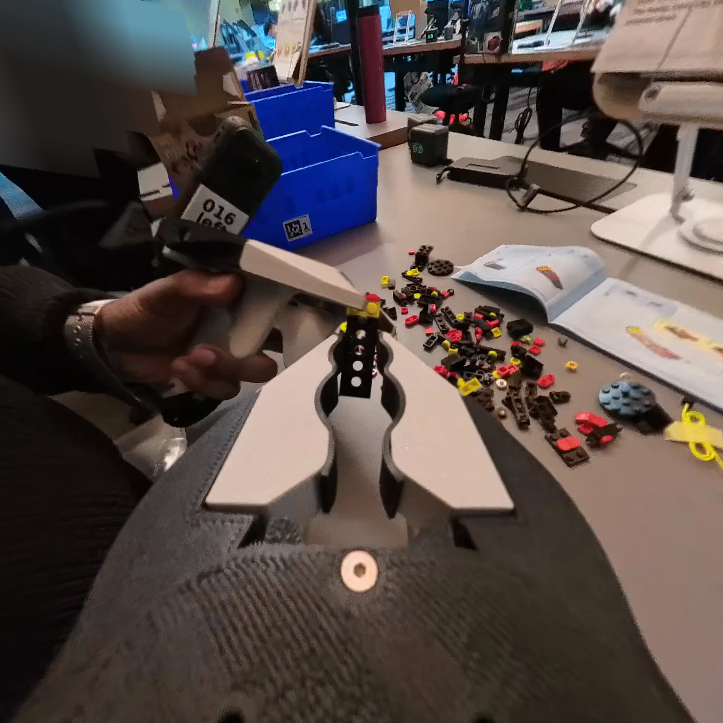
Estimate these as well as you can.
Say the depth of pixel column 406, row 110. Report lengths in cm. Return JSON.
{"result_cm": 315.4}

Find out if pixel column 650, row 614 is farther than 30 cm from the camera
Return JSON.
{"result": false}

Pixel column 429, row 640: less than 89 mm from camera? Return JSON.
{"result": true}

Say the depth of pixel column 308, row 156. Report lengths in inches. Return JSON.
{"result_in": 22.2}

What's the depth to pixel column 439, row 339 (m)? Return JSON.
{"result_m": 0.296}

